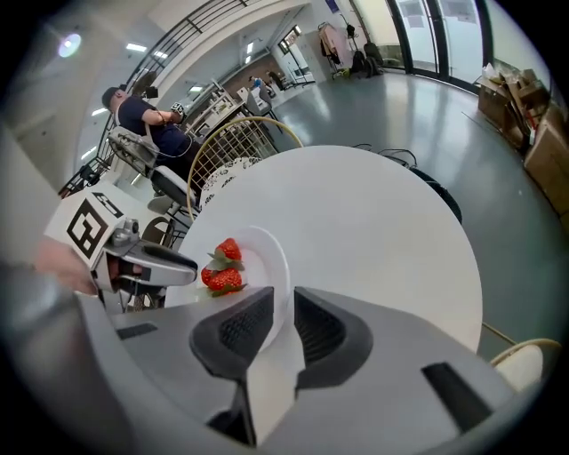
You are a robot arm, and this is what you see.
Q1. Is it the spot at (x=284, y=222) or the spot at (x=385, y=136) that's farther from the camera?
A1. The spot at (x=385, y=136).

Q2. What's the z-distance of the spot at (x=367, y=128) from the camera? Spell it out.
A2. One thousand two hundred twenty-three millimetres.

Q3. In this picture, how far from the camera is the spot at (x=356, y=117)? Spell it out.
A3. One thousand three hundred ninety-eight millimetres.

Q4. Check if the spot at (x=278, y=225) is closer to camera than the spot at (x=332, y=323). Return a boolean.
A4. False

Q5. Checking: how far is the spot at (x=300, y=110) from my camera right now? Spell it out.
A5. Two thousand two hundred twenty-nine millimetres.

